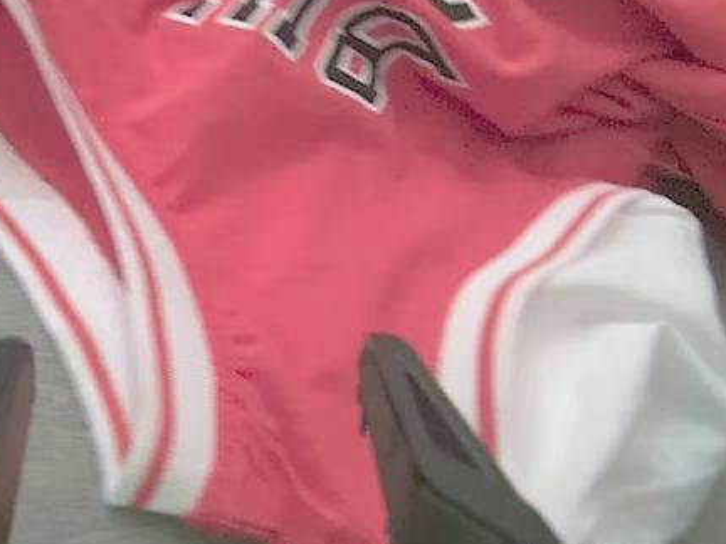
> how far apart the jersey at (289,145) and the spot at pixel (678,292)
A. 226 mm B. 1030 mm C. 106 mm D. 483 mm
C.
> I want to know how far the spot at pixel (513,136) is from the camera.
A. 445 mm B. 271 mm
B.
> If you measured straight from the spot at pixel (298,39) to the spot at pixel (513,136) with a ruler, what would you get?
A. 159 mm B. 76 mm
B.
> How far back from the lens is the jersey at (289,145)?
A. 230 mm B. 2106 mm C. 481 mm D. 1007 mm
A.
> What is the true 3D distance from the spot at pixel (385,212) to the spot at pixel (647,504)?
A. 97 mm B. 177 mm
A.
> Where along the depth axis is the spot at pixel (385,212), counting from the camera?
A. 876 mm B. 451 mm C. 120 mm D. 232 mm
D.
> depth from camera for the spot at pixel (298,39)
A. 404 mm B. 238 mm C. 683 mm
B.
